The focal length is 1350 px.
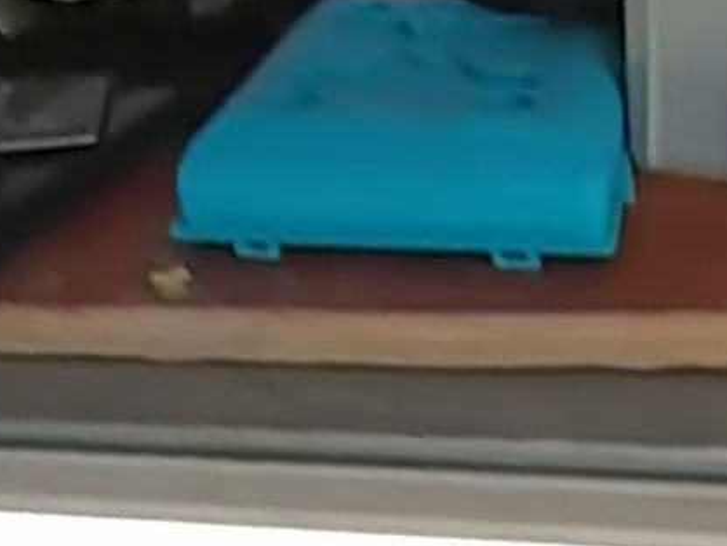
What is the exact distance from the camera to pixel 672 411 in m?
0.259

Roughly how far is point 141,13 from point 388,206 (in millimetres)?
179

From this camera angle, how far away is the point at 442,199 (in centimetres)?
27.8

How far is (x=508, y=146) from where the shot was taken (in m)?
0.275

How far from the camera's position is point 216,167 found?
0.289 m

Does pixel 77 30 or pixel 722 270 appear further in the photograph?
pixel 77 30

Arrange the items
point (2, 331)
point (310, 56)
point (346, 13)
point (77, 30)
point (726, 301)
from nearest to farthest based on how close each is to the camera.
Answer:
1. point (726, 301)
2. point (2, 331)
3. point (310, 56)
4. point (346, 13)
5. point (77, 30)

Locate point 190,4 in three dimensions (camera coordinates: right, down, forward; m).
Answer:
(-0.055, -0.085, 0.430)

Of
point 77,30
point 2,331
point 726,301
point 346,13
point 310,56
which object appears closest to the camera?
point 726,301

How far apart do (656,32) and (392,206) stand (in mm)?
68

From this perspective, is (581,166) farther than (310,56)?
No

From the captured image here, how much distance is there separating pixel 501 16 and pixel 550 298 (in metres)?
0.101

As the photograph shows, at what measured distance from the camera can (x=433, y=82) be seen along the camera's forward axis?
29.3 cm

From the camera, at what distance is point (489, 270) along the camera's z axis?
27.6 cm

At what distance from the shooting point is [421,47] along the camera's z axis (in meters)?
0.319

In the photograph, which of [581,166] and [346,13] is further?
[346,13]

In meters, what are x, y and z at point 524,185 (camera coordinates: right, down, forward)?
(0.033, -0.018, 0.273)

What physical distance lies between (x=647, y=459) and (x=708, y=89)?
0.288 feet

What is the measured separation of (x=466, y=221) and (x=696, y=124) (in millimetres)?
58

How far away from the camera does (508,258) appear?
0.275 metres

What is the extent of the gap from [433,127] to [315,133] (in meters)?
0.026

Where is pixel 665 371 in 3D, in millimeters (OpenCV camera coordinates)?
(59, 19, 260)

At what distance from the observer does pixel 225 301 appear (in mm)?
277
